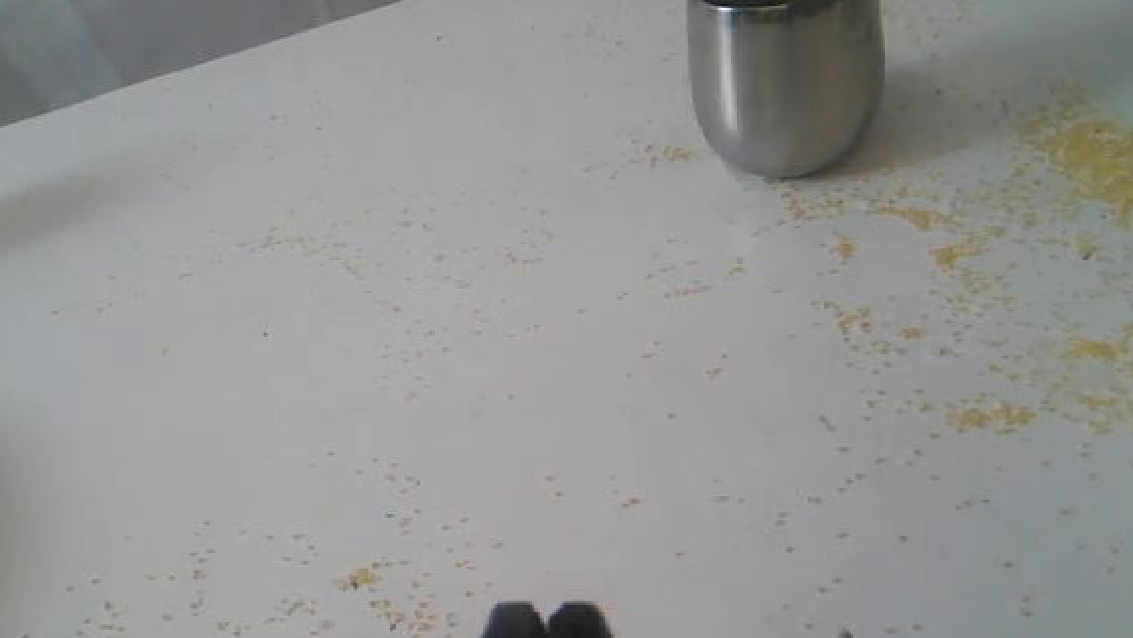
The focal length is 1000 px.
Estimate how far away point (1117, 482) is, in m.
0.269
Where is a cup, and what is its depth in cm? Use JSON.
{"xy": [786, 66], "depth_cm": 36.2}
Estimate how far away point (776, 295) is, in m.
0.358
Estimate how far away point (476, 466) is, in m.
0.331
